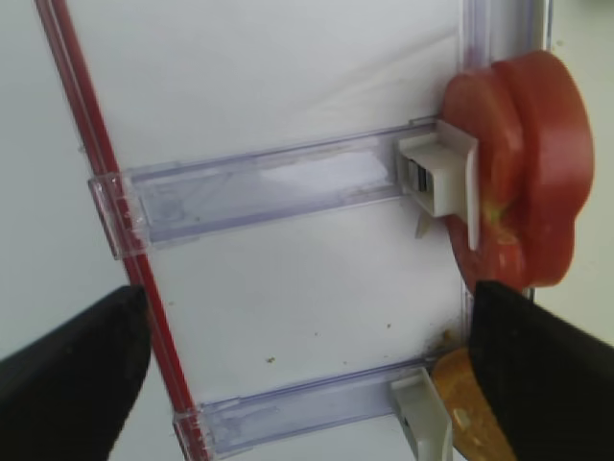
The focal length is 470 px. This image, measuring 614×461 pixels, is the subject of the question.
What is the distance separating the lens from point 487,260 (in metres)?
0.182

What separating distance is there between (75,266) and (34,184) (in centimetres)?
4.2

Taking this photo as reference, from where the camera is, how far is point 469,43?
204mm

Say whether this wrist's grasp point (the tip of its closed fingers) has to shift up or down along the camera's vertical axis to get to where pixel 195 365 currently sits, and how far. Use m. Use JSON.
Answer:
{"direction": "down", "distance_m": 0.055}

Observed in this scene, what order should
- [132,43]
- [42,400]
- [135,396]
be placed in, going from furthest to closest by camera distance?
[132,43] > [135,396] > [42,400]

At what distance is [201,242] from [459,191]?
11.9 cm

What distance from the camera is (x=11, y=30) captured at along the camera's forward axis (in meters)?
0.179

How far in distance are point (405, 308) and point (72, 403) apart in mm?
204

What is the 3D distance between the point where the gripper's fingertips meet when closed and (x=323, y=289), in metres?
0.122

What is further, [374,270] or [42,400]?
[374,270]

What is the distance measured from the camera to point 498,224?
17.3 cm

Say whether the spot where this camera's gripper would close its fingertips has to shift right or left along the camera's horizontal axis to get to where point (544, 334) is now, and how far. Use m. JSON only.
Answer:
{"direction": "right", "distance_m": 0.042}

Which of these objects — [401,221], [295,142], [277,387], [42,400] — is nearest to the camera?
[42,400]

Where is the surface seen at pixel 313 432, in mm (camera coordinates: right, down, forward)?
(3, 133, 280)

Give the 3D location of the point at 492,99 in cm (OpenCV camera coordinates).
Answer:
(6.1, -3.6, 15.6)

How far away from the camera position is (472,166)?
0.167m

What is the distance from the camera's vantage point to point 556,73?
15.3cm

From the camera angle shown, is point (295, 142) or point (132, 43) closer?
point (132, 43)

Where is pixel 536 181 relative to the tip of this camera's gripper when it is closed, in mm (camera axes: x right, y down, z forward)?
(71, -36, 28)

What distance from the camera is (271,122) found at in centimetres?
20.5

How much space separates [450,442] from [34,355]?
21.0cm

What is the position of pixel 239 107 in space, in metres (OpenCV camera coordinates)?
(-0.029, -0.043, 0.201)

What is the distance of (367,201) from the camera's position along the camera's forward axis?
0.741 ft

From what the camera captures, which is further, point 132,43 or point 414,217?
point 414,217

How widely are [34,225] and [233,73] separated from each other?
11.1 centimetres

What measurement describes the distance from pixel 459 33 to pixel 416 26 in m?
0.019

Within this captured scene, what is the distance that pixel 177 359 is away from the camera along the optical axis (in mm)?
246
